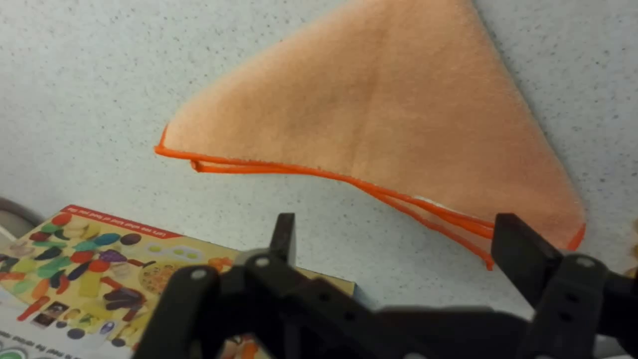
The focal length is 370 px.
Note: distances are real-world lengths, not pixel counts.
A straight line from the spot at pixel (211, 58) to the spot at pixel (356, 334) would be 21cm long.
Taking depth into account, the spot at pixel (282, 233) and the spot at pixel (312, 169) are 11cm apart.
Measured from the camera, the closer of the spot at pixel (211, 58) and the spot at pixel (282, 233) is the spot at pixel (282, 233).
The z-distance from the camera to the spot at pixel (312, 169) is 24cm.
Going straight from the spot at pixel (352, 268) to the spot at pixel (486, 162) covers 13cm.
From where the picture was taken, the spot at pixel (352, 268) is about 29cm away.
